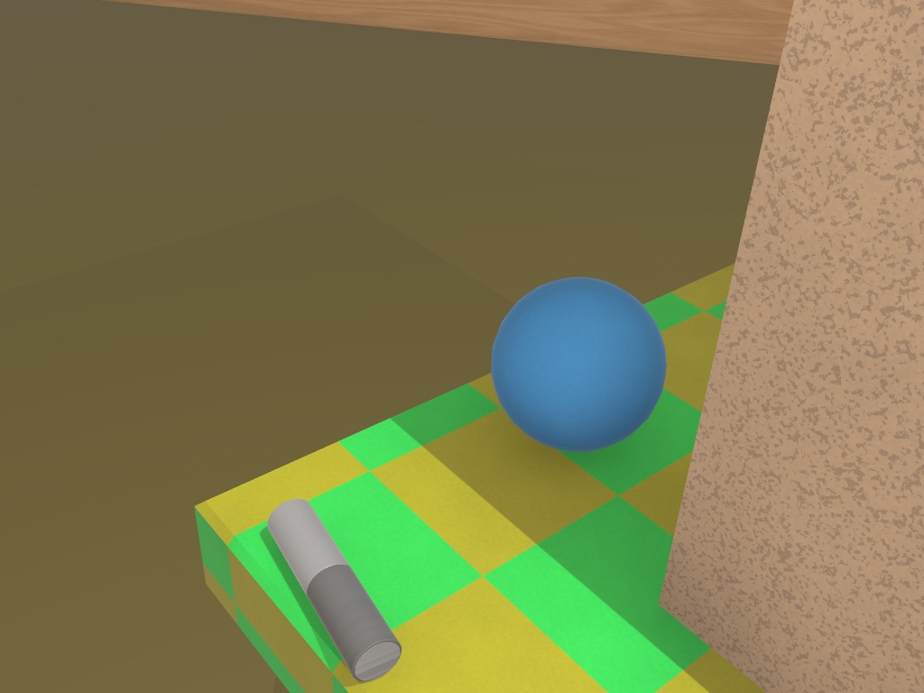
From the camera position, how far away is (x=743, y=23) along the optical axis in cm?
352.9

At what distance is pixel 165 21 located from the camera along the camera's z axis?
3727mm

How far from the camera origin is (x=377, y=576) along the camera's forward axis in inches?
8.16

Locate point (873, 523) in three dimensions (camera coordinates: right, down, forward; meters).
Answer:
(0.065, 0.028, 0.154)

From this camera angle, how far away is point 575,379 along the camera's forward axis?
0.716ft

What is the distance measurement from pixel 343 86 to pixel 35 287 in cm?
144.6

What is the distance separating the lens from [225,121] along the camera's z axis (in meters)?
2.891

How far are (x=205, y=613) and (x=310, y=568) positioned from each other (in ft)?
4.086

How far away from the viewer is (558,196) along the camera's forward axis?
2.547 m

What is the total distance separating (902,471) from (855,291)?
29 millimetres

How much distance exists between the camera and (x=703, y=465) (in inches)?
7.08

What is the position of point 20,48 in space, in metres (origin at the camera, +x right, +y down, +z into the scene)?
(-1.540, -1.040, 3.382)

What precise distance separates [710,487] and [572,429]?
4.9cm

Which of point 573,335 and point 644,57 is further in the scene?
point 644,57

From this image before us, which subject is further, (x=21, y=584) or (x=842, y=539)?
(x=21, y=584)

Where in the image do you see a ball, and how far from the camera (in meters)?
(578, 364), 0.218 meters

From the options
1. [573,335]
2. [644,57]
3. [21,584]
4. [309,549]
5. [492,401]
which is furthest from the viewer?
[644,57]

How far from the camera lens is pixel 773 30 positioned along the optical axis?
352.1 cm
